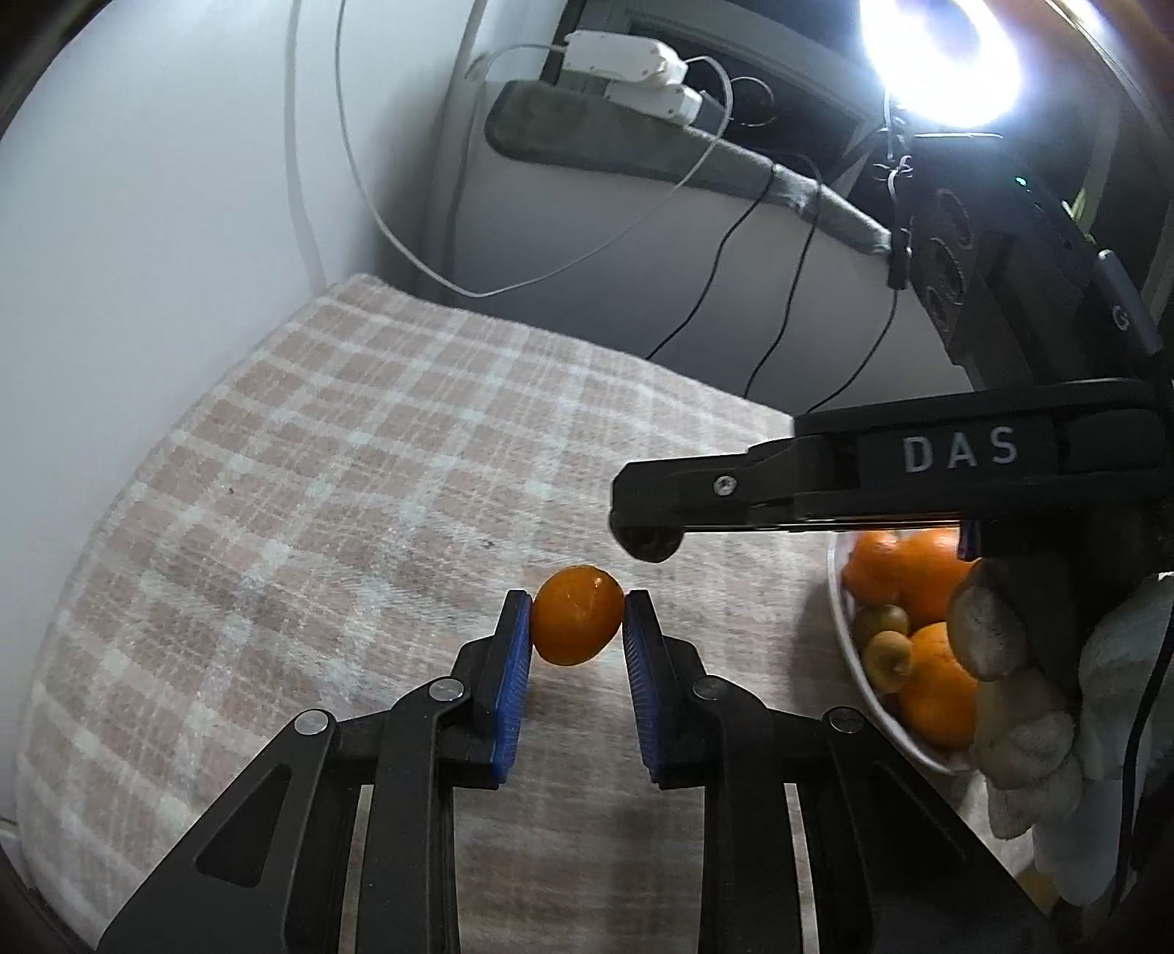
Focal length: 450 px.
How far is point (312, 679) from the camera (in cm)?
12.9
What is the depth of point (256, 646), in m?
0.128
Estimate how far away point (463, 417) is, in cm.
24.5
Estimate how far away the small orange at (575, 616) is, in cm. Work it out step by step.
Actual span ≈ 2.4 cm
Edge pixels: (539, 592), (609, 639)
Span in the image = √((609 − 539)² + (639 − 592)²) = 84 px
Depth = focal length × actual span ÷ span in the image = 450 × 2.4 ÷ 84 = 12.9 cm
